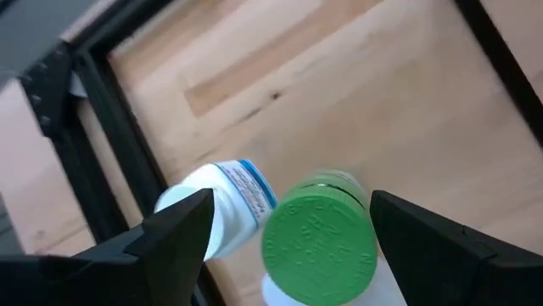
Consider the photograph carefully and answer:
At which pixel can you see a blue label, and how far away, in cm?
(249,189), 17.0 cm

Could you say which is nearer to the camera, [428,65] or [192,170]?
[428,65]

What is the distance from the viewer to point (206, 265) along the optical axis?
8.86 inches

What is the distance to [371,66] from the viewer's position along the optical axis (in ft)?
0.61

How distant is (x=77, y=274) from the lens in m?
0.04

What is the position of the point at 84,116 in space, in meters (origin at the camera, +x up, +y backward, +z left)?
(0.036, -0.249, 0.173)

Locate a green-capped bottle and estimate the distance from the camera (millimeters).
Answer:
(318, 242), 102 millimeters

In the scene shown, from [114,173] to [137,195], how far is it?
0.04m

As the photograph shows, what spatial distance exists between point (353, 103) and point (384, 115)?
22 mm

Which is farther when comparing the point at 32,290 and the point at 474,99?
the point at 474,99

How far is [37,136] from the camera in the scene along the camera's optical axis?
0.27 m

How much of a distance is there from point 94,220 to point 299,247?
0.21 meters

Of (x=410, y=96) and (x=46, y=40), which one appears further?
(x=46, y=40)

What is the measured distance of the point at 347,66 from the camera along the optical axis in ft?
0.62

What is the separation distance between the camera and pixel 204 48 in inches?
8.51

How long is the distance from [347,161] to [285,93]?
0.07 meters

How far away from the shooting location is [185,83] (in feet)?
0.73

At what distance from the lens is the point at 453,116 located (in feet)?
0.57

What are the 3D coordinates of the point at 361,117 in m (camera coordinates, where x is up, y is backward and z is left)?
(0.026, -0.189, -0.060)
